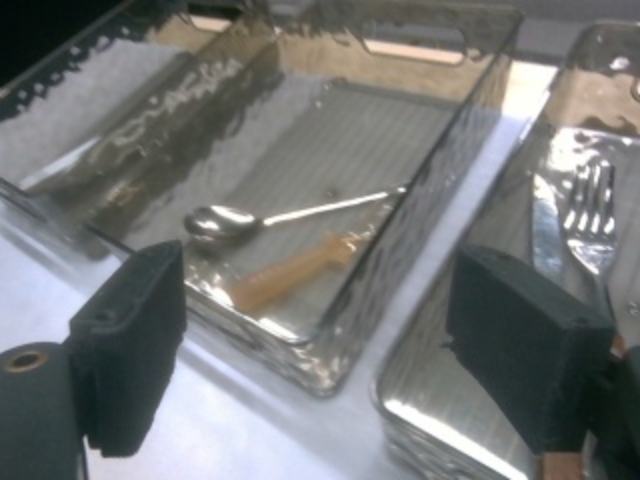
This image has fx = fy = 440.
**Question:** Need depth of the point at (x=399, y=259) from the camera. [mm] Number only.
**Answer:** 238

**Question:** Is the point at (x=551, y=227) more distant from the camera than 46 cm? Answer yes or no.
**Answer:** No.

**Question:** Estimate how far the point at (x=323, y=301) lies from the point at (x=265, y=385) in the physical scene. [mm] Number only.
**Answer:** 60

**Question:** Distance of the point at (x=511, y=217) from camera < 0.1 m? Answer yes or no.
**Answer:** No.

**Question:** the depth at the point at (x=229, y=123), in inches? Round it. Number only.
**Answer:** 12

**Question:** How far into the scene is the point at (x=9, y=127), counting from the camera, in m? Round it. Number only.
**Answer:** 0.35

